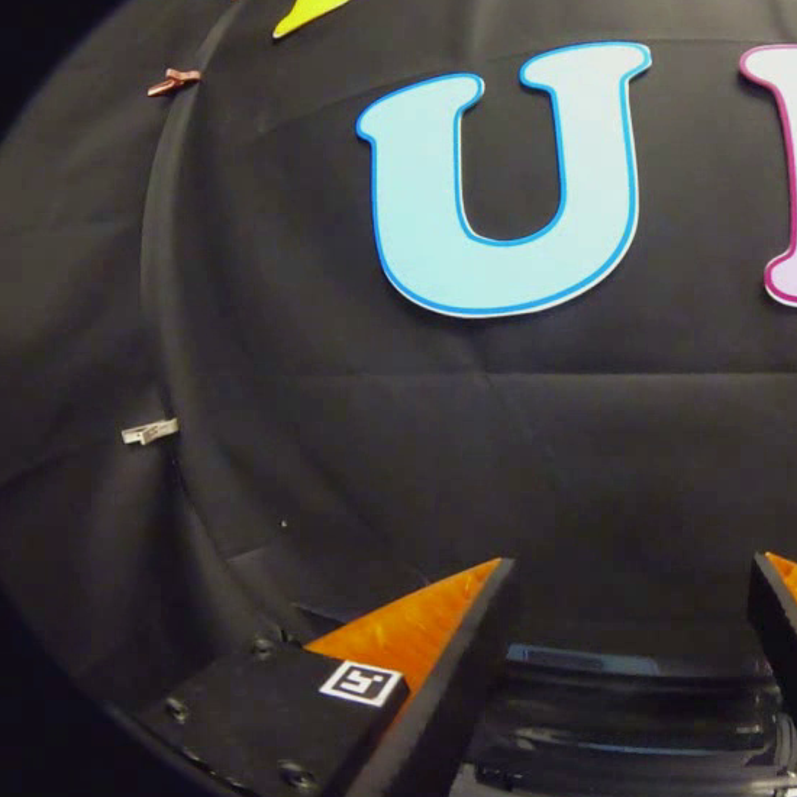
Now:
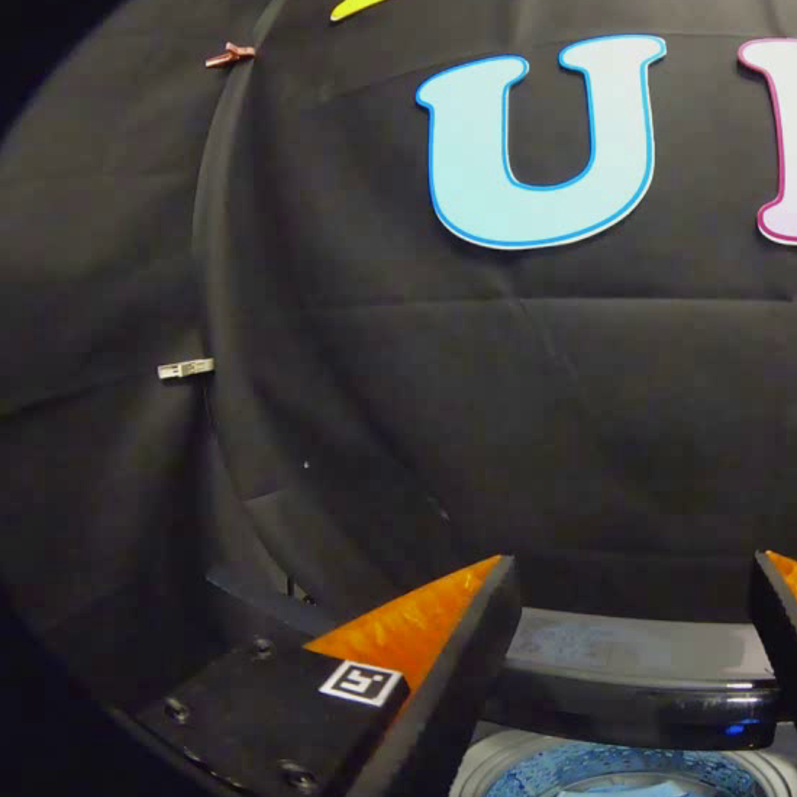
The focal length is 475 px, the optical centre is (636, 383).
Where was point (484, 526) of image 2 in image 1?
hidden
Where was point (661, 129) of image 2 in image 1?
[646, 162]
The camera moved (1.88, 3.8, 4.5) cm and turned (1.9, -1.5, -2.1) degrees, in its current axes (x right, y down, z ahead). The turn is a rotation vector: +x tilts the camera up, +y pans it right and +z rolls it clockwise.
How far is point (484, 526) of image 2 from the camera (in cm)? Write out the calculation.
In image 1: hidden, so can't triangulate
Depth by eye ~ 47.9 cm
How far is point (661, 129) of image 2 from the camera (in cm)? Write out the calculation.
In image 1: (646, 162)
Lens distortion: too large to triangulate
Depth by eye ~ 37.5 cm
